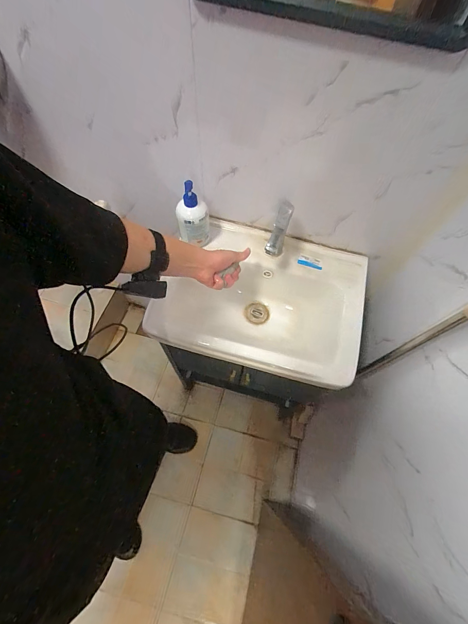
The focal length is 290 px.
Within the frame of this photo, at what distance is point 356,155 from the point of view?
536mm

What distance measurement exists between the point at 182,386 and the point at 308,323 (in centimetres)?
85.3

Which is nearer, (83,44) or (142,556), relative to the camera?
(83,44)

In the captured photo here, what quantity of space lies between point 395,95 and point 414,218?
0.931ft

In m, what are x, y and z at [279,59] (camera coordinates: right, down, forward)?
(0.076, -0.422, 0.450)

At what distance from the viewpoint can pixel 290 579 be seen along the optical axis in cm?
108.7

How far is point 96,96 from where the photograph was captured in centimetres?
58.8

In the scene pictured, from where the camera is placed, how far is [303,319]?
0.77 metres

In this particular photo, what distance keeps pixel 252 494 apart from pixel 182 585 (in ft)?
1.23

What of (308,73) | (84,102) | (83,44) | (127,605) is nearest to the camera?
(308,73)

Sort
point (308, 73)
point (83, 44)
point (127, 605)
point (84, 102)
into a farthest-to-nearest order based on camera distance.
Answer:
point (127, 605), point (84, 102), point (83, 44), point (308, 73)

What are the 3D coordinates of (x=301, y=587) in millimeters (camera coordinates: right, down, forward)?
(240, 952, 1068)

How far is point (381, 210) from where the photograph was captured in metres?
0.64

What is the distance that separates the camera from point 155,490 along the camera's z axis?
1262 mm

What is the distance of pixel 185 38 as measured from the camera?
45.4 centimetres

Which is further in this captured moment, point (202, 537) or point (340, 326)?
point (202, 537)

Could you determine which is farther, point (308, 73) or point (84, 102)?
point (84, 102)

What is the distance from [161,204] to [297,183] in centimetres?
40.5

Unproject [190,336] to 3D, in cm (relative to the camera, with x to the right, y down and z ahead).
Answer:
(-9.8, 5.3, 67.8)

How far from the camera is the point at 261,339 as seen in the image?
0.77 meters

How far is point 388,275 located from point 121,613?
1.46 m

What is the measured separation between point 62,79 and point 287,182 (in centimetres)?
50.3

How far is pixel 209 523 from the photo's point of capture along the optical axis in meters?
1.22
